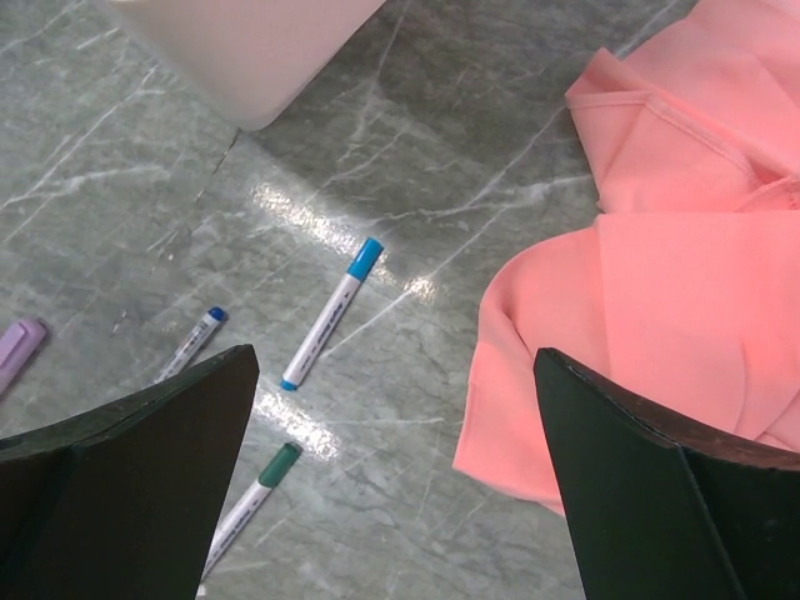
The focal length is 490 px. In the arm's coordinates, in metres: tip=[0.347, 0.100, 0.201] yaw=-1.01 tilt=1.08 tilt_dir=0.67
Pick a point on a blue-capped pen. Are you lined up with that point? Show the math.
Blue-capped pen: at (370, 250)
Going straight down, the gripper lands at: (457, 378)
Error right in the picture: about -0.060 m
Error up in the picture: about 0.089 m
Picture right, in the arm's axes = (cos(yaw), sin(yaw)) = (cos(-1.01), sin(-1.01)) = (0.532, -0.847)
Picture up, in the arm's axes = (-sin(yaw), cos(yaw)) = (0.847, 0.532)
Move = error right * picture right + error up * picture up = -0.060 * (0.532, -0.847) + 0.089 * (0.847, 0.532) = (0.043, 0.098) m
New position = tip + move = (0.347, 0.100) + (0.043, 0.098) = (0.390, 0.198) m
Distance to move = sqrt(0.043^2 + 0.098^2) = 0.107 m
Lined up (within 0.02 m)? 0.107 >= 0.02, so no
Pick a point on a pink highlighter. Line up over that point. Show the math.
Pink highlighter: at (26, 334)
Going straight down, the gripper lands at: (457, 378)
Error right in the picture: about -0.340 m
Error up in the picture: about 0.032 m
Picture right, in the arm's axes = (cos(yaw), sin(yaw)) = (cos(-1.01), sin(-1.01)) = (0.532, -0.847)
Picture up, in the arm's axes = (-sin(yaw), cos(yaw)) = (0.847, 0.532)
Move = error right * picture right + error up * picture up = -0.340 * (0.532, -0.847) + 0.032 * (0.847, 0.532) = (-0.154, 0.305) m
New position = tip + move = (0.347, 0.100) + (-0.154, 0.305) = (0.193, 0.405) m
Distance to move = sqrt((-0.154)^2 + 0.305^2) = 0.342 m
Lined up before moving (within 0.02 m)? 0.342 >= 0.02, so no
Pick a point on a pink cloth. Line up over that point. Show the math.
Pink cloth: at (673, 296)
Going straight down, the gripper lands at: (457, 378)
Error right in the picture: about 0.126 m
Error up in the picture: about 0.043 m
Picture right, in the arm's axes = (cos(yaw), sin(yaw)) = (cos(-1.01), sin(-1.01)) = (0.532, -0.847)
Picture up, in the arm's axes = (-sin(yaw), cos(yaw)) = (0.847, 0.532)
Move = error right * picture right + error up * picture up = 0.126 * (0.532, -0.847) + 0.043 * (0.847, 0.532) = (0.103, -0.084) m
New position = tip + move = (0.347, 0.100) + (0.103, -0.084) = (0.450, 0.016) m
Distance to move = sqrt(0.103^2 + (-0.084)^2) = 0.133 m
Lined up before moving (within 0.02 m)? 0.133 >= 0.02, so no
